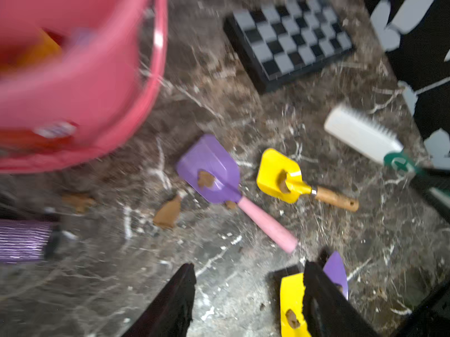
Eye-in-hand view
Operator: If a push sent the yellow hand trowel seen at [279, 181] sliding away from the purple trowel seen at [206, 157], which direction would it head from the camera's viewpoint, right or left?
Robot: Right
Operator: Cutting the photo along a vertical line between the purple trowel seen at [206, 157] and the yellow hand trowel seen at [279, 181], which half, left or right, would the yellow hand trowel seen at [279, 181] end up in?
Robot: Right
